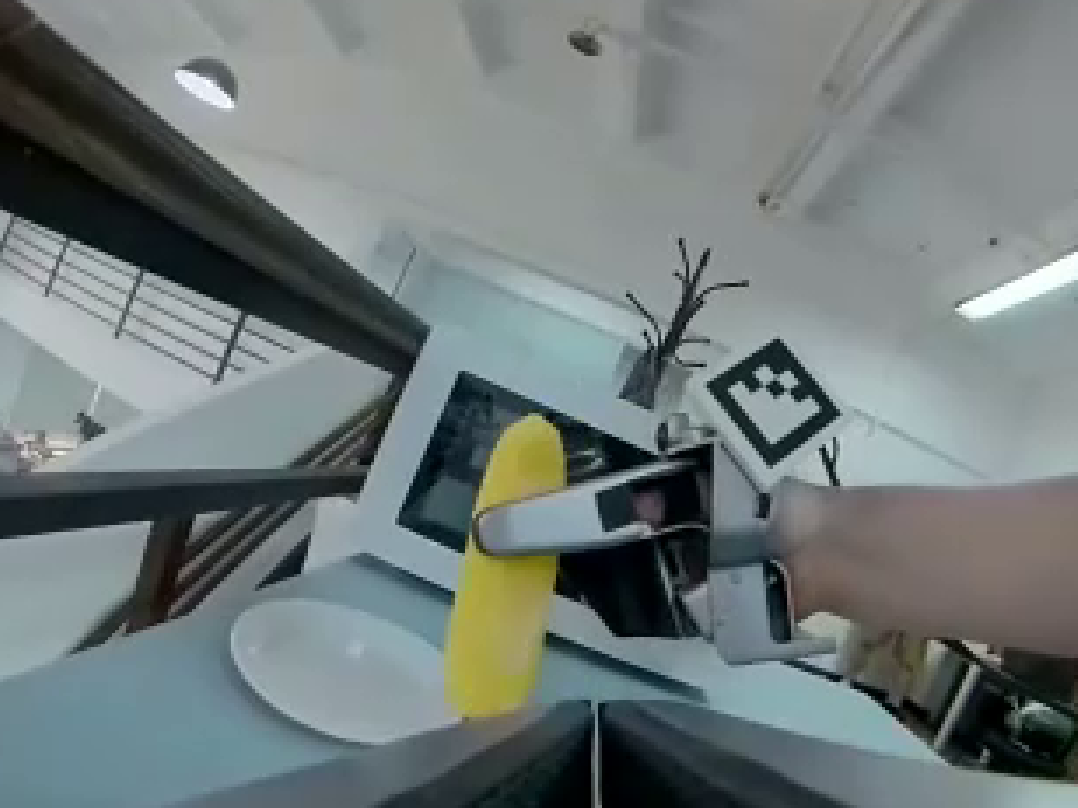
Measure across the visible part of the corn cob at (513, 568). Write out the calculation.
True size: about 4.6 cm
Edges: (465, 560), (554, 575)
Size in the image = sqrt((554 - 465)^2 + (575 - 560)^2) = 90 px
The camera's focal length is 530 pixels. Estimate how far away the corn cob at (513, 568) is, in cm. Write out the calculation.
Distance from the camera = focal length * true size / size in the image = 530 * 4.6 / 90 = 27.1 cm
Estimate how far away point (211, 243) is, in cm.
27.6
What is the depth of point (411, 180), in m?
4.130
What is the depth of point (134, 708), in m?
0.186
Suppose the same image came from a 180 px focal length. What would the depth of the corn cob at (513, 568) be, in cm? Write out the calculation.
Distance from the camera = focal length * true size / size in the image = 180 * 4.6 / 90 = 9.2 cm
